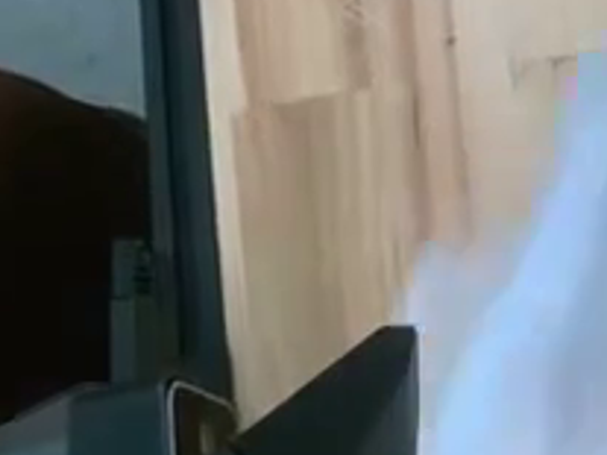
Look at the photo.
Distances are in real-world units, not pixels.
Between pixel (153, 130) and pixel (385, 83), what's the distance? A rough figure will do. Around 8 cm.
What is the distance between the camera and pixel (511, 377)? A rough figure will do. That's 25 cm.
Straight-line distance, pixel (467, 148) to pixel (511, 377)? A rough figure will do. ~8 cm
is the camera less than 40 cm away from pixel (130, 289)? yes
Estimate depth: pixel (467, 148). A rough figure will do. Pixel (467, 148) sits about 29 cm away.
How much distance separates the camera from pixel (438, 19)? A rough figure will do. About 31 cm.
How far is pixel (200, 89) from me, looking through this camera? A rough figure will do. 32 cm.
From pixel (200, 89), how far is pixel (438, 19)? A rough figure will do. Estimated: 8 cm.
